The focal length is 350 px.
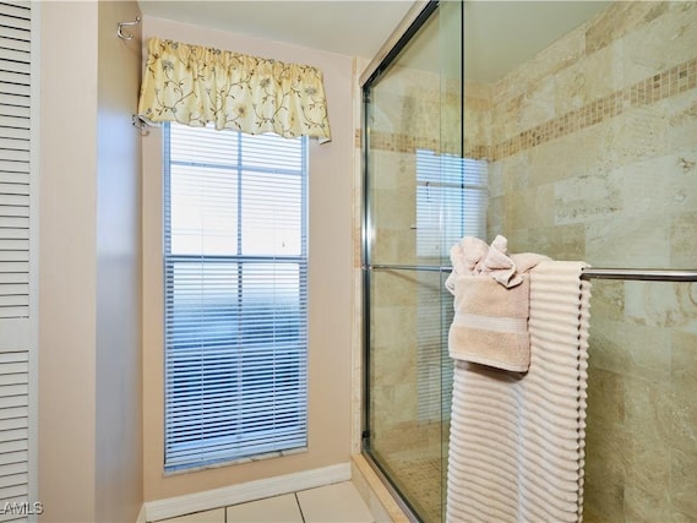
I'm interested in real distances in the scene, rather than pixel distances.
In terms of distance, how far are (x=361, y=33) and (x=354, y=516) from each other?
2312 millimetres

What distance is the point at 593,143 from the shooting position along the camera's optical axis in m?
1.52

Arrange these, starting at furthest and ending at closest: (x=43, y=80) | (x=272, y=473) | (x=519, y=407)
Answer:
(x=272, y=473) → (x=43, y=80) → (x=519, y=407)

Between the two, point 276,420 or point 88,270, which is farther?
point 276,420

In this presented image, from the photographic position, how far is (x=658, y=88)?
1301 millimetres

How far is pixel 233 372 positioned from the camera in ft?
5.70

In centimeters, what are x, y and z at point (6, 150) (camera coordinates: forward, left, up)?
(104, 100, 33)

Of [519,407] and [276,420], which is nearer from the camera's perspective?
[519,407]

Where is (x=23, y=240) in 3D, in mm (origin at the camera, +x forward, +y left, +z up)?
(1052, 964, 62)

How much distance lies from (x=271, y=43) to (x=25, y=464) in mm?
1944

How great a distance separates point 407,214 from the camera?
5.50 feet

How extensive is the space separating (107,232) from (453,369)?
122cm

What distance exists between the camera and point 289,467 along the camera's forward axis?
5.99 feet

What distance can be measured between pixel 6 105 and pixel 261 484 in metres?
1.82

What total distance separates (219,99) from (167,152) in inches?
13.6

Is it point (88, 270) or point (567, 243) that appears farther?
point (567, 243)

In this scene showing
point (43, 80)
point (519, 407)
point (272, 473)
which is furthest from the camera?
point (272, 473)

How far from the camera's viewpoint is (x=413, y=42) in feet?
5.21

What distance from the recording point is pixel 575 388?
77cm

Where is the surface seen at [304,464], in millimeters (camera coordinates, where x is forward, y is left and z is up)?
(1848, 230, -1067)

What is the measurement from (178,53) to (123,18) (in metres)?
0.25

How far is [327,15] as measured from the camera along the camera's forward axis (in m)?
1.60

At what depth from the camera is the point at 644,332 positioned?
134cm
